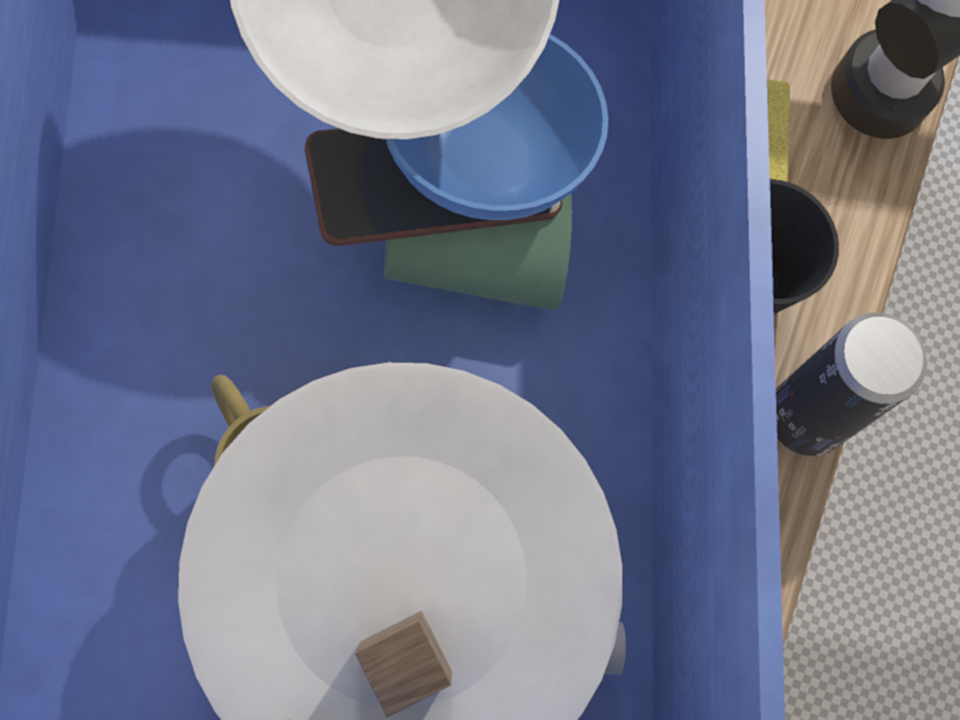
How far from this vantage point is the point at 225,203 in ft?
3.181

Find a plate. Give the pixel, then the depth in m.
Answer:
(394, 541), 0.823 m

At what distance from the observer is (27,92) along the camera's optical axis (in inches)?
33.16

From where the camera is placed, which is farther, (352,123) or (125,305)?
(125,305)

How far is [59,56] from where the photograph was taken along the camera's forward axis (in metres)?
0.932

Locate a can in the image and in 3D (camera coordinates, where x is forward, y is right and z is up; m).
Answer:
[849,383], at (0.846, 0.204, -0.013)

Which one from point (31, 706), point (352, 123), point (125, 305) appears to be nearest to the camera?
point (352, 123)

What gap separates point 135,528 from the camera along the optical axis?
35.55 inches

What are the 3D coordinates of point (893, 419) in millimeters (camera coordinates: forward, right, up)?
(1735, 468, -67)

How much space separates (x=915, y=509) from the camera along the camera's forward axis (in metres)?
1.706

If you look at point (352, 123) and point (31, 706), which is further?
point (31, 706)

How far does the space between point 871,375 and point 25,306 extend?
0.478 m

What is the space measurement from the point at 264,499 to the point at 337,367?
15.3 cm

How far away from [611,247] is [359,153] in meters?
0.196

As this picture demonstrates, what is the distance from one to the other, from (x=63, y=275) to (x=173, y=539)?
17.9 centimetres

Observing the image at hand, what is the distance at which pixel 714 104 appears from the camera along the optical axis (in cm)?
85.3

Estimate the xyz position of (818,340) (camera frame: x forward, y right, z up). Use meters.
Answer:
(0.994, 0.219, 0.013)

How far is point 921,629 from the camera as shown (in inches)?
65.62

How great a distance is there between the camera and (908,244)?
180.2 cm
